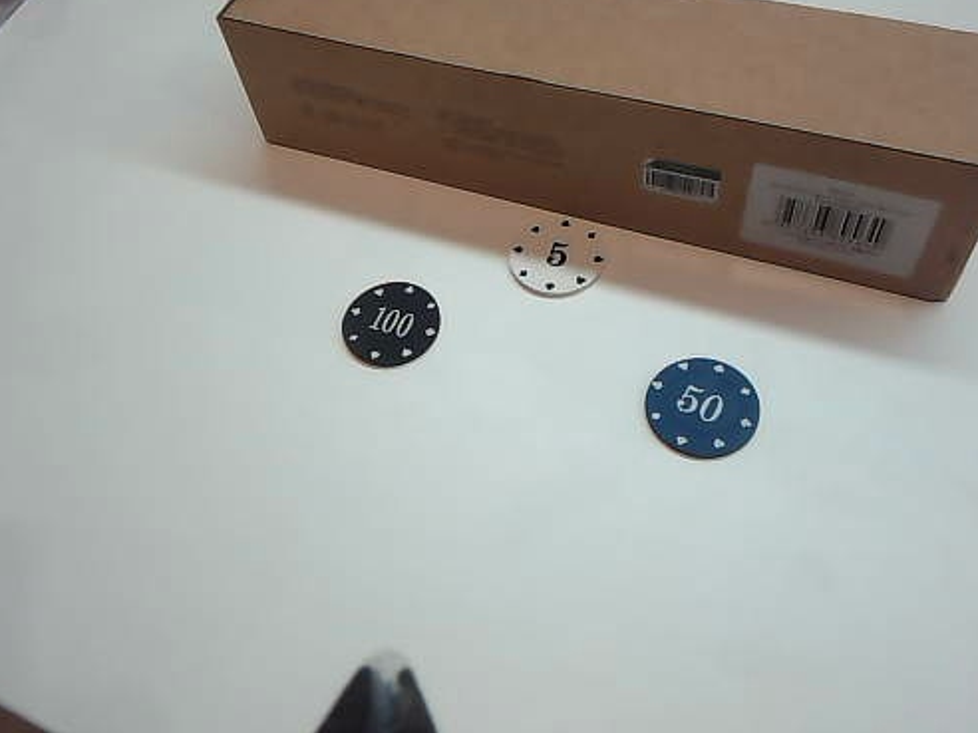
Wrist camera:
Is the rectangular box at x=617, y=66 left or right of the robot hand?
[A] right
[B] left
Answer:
[A]
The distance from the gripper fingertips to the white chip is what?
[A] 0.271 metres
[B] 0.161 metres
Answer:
[A]
